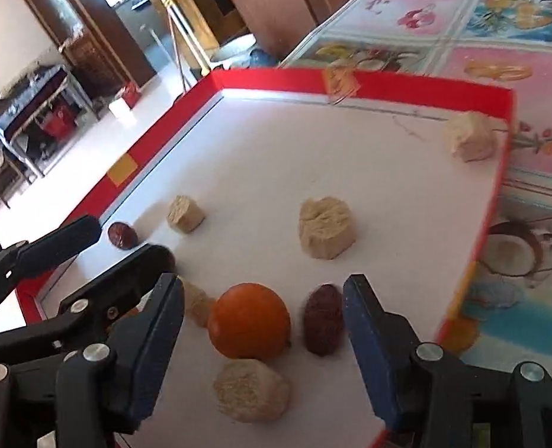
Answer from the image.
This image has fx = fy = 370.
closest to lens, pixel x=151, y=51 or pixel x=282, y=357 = pixel x=282, y=357
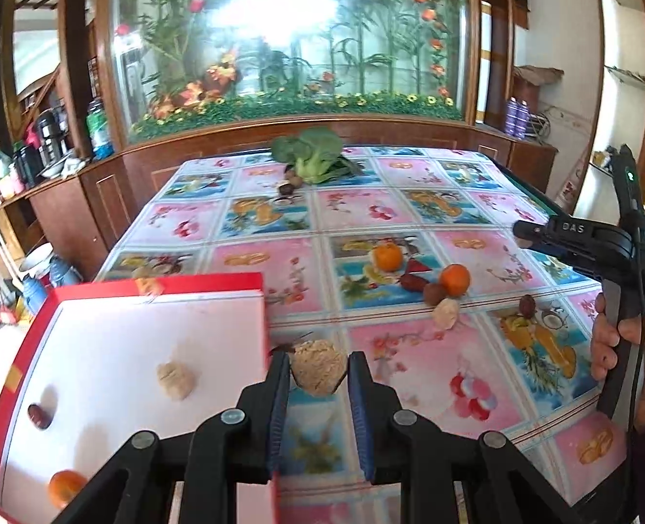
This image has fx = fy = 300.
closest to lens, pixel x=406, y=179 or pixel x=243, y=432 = pixel x=243, y=432
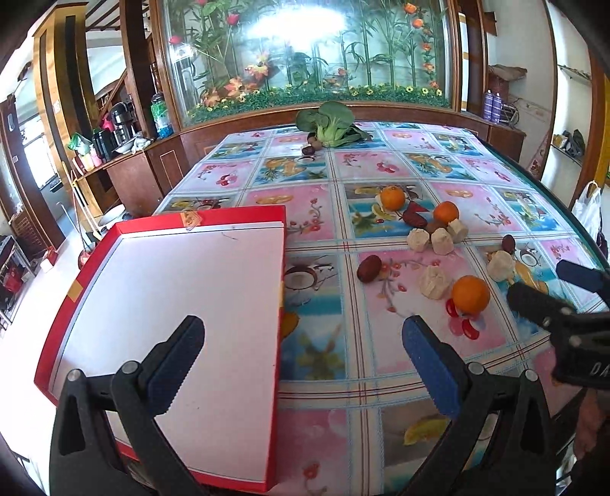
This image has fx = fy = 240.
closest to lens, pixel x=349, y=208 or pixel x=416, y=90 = pixel x=349, y=208
